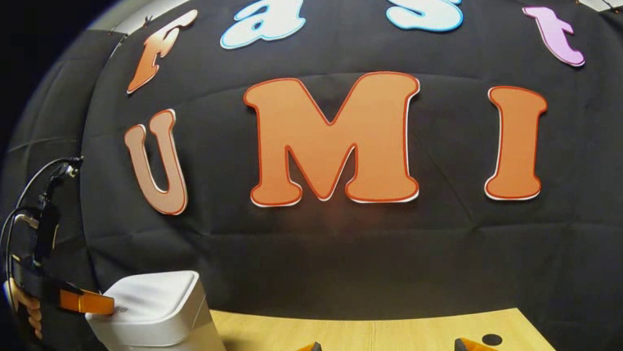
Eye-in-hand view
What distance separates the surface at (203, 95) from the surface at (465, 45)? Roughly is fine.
Best guess: 29 in.

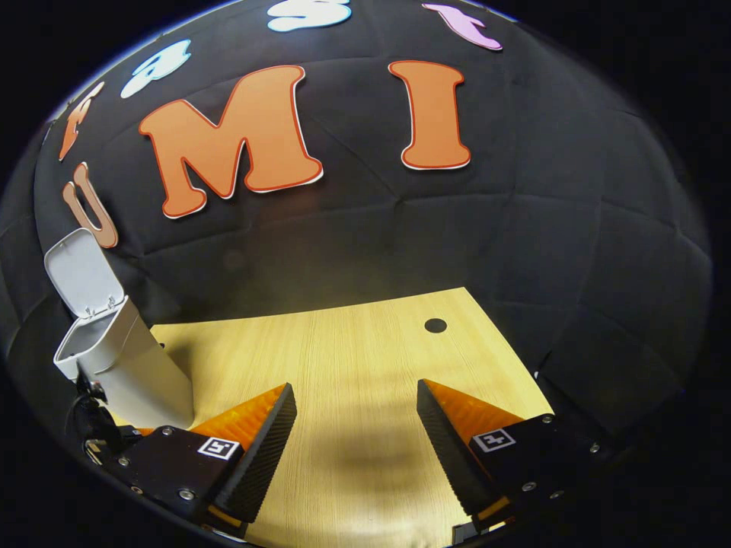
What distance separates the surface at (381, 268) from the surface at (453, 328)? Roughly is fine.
Best guess: 12 in.

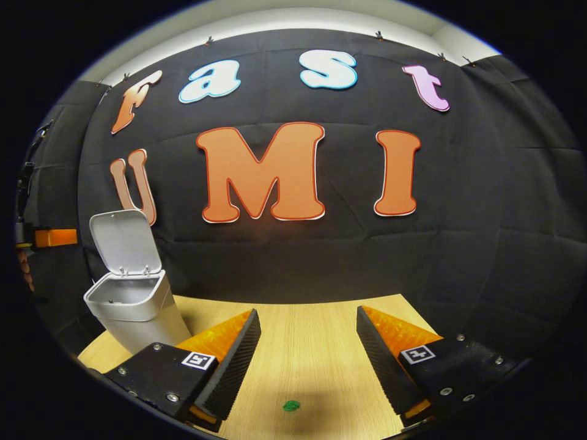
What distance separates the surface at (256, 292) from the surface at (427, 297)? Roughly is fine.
Best guess: 36 in.

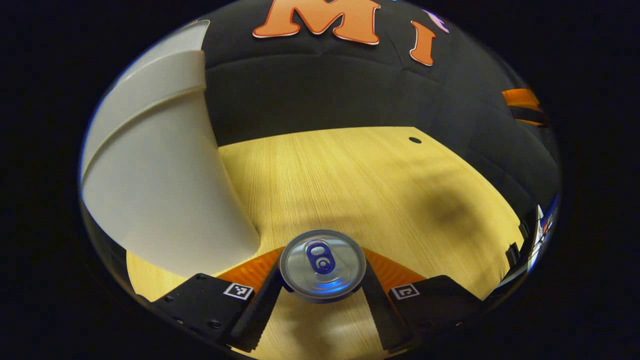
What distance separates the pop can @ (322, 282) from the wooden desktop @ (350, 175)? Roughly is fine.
Best guess: 13 in.

